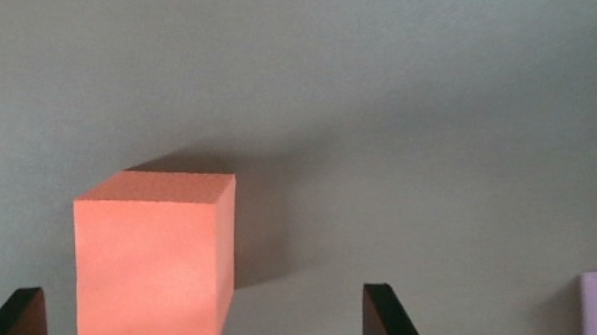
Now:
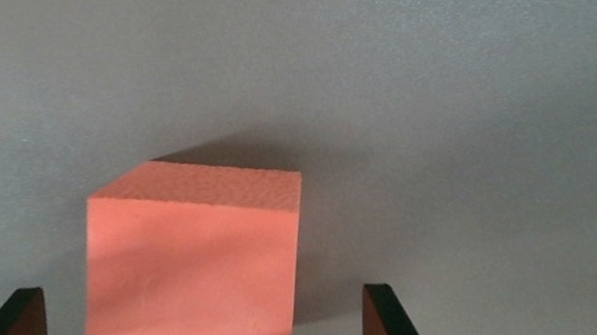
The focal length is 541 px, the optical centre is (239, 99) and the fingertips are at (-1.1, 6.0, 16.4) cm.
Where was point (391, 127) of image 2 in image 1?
[306, 134]
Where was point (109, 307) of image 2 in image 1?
[92, 281]
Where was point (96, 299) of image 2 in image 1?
[83, 275]
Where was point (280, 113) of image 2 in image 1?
[217, 130]
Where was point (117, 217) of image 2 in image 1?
[94, 214]
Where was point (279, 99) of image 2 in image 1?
[216, 120]
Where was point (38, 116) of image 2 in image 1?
[38, 140]
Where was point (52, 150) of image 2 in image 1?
[50, 166]
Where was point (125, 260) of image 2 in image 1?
[99, 242]
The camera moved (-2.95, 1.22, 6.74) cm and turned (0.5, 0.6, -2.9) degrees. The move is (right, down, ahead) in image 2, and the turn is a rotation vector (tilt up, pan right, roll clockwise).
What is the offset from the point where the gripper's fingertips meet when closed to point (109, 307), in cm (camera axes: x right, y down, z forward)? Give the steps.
In image 1: (92, 281)
Lens distortion: small
Without the rotation = (92, 281) rotated by (-0.5, -0.6, 2.9) degrees = (76, 279)
Disparity in x = 76 − 109 = -33 px
Pixels from centre = 76 − 239 = -163 px
Depth = (focal length × move right − pixels from centre × move ahead) / disparity = (541 × (-2.95) − (-163) × 6.74) / (-33) = (-1595.95 − (-1098.62)) / (-33) = -497.33 / (-33) = 15.1 cm
Right of the camera = (x − centre x) × depth / focal length = (109 − 239) × 15.1 / 541 = -3.6 cm
Down from the camera = (y − centre y) × depth / focal length = (307 − 99) × 15.1 / 541 = 5.8 cm
Offset = (right, down, depth) − fingertips = (-3.6, 5.8, 15.1) − (-1.1, 6.0, 16.4) = (-2.5, -0.2, -1.3) cm
If I closed now, would that point be between the fingertips? maybe
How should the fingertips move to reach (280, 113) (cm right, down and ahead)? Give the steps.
In image 1: (217, 130)
Lens distortion: small
Without the rotation = (217, 130) rotated by (-0.5, -0.6, 2.9) degrees = (210, 133)
Disparity in x = 210 − 280 = -70 px
Pixels from centre = 210 − 239 = -29 px
Depth = (focal length × move right − pixels from centre × move ahead) / disparity = (541 × (-2.95) − (-29) × 6.74) / (-70) = (-1595.95 − (-195.46)) / (-70) = -1400.49 / (-70) = 20.0 cm
Right of the camera = (x − centre x) × depth / focal length = (280 − 239) × 20.0 / 541 = 1.5 cm
Down from the camera = (y − centre y) × depth / focal length = (113 − 99) × 20.0 / 541 = 0.5 cm
Offset = (right, down, depth) − fingertips = (1.5, 0.5, 20.0) − (-1.1, 6.0, 16.4) = (2.6, -5.5, 3.6) cm
If I closed now, would that point be between the fingertips? no
